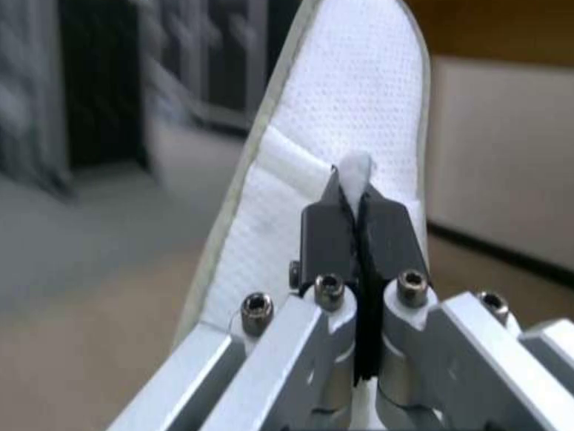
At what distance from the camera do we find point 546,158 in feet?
4.085

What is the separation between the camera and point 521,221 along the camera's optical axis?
4.345 ft

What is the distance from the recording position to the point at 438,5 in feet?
2.983

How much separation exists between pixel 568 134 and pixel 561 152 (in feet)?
0.176

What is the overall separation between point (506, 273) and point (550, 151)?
1.230ft

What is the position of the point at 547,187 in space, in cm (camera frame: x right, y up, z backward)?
(97.3, 7.7, -125.2)

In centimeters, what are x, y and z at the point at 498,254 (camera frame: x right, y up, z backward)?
(85.9, -11.9, -139.2)

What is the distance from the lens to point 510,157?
1.330 meters

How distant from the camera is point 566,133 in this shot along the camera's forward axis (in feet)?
3.909

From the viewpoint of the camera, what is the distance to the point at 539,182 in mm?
1268

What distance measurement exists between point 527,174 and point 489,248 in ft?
0.875

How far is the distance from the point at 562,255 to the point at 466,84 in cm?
61.2

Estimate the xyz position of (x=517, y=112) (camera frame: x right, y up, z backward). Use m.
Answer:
(0.889, 0.299, -1.296)

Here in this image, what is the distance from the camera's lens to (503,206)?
1368 millimetres

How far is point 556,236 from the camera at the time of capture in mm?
1247

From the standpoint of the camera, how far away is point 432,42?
976mm

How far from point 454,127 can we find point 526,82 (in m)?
0.293

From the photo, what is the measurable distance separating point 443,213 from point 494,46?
0.645 m
